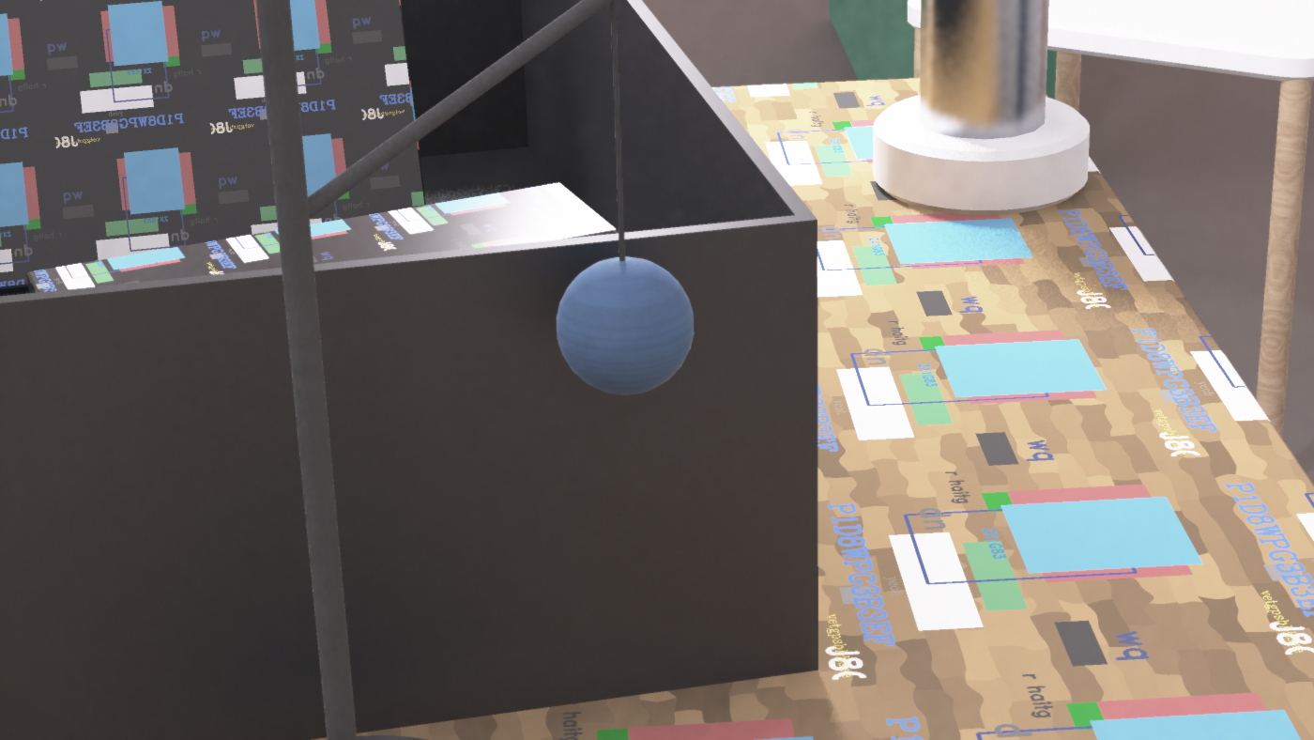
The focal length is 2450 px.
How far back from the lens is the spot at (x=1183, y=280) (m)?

2.985

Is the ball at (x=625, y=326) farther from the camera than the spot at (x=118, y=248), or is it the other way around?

spot at (x=118, y=248)

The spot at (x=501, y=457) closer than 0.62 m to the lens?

nope

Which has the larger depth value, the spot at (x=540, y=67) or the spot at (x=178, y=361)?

spot at (x=540, y=67)

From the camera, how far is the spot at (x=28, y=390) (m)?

0.764

